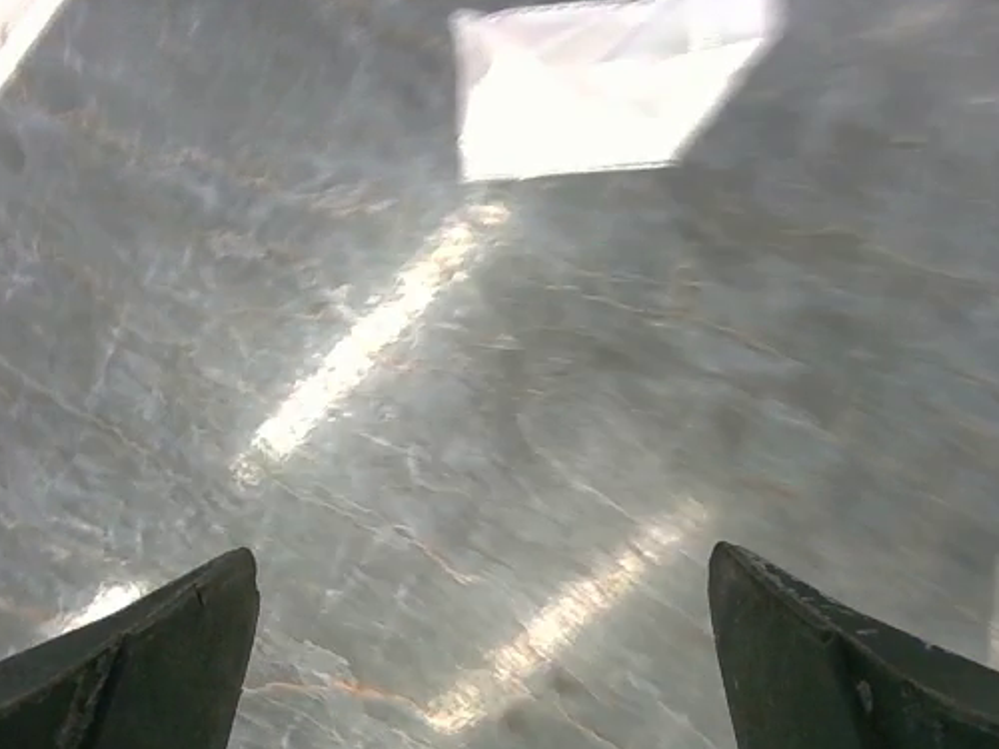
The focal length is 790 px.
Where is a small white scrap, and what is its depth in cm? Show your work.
Location: (602, 84)
Edges: (458, 96), (747, 71)
Size in pixels = √((747 - 458)² + (96 - 71)²) = 290 px
Actual size ≈ 8.6 cm
Distance from the camera = focal length · actual size / size in pixels = 790 · 8.6 / 290 = 23.4 cm
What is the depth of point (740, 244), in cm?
24.3
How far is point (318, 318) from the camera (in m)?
0.265
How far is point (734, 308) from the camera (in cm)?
24.9
